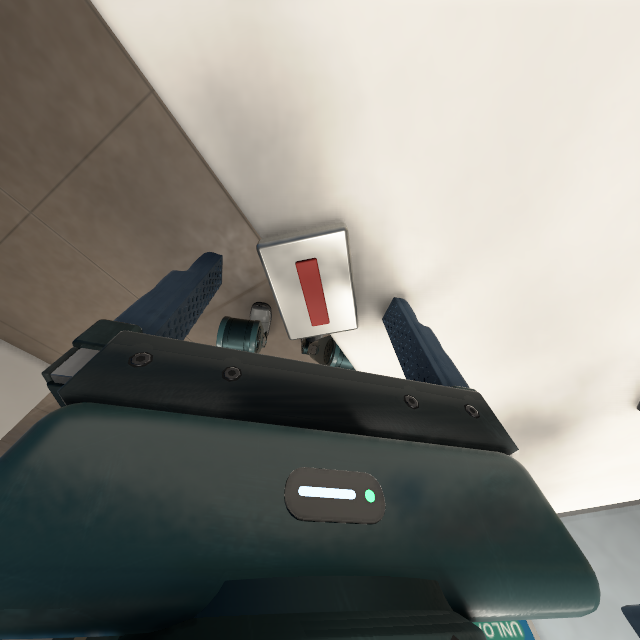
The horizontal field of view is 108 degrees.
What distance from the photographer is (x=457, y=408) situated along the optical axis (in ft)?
0.23

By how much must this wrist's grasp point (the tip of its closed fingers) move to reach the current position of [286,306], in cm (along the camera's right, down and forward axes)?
(-1.5, 1.1, -0.8)

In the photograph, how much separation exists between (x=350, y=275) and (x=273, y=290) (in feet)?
0.15

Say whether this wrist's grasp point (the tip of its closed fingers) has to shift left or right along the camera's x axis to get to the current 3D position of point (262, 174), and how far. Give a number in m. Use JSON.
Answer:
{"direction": "left", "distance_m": 0.021}

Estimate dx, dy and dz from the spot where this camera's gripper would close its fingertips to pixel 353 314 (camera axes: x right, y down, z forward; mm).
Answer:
(28, 16, -2)

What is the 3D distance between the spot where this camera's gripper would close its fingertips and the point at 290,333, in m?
0.03

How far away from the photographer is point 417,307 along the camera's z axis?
16.3 centimetres

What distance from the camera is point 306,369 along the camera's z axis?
6.6 cm

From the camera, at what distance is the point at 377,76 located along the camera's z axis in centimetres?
9.3

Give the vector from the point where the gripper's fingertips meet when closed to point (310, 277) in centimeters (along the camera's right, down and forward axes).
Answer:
(0.1, -0.4, -2.3)

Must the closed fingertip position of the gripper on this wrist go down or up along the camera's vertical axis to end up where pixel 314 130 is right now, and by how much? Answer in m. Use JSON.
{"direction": "up", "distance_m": 0.064}

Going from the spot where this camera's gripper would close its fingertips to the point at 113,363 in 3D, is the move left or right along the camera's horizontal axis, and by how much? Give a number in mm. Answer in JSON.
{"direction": "left", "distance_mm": 40}

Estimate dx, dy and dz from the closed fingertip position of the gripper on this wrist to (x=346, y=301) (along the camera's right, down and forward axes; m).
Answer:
(0.023, 0.008, -0.009)

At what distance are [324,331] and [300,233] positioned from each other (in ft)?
0.21

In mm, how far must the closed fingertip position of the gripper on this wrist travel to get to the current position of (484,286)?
117

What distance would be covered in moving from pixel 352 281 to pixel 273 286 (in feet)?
0.15

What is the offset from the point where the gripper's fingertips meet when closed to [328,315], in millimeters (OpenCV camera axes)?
(12, 17, -5)

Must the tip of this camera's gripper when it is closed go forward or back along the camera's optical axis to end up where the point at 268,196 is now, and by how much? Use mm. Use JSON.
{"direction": "back", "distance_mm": 35}

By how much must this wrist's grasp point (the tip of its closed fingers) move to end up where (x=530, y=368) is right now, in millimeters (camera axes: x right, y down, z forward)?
(198, 64, 58)

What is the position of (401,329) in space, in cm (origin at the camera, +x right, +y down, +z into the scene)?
(4.9, 0.6, 13.7)
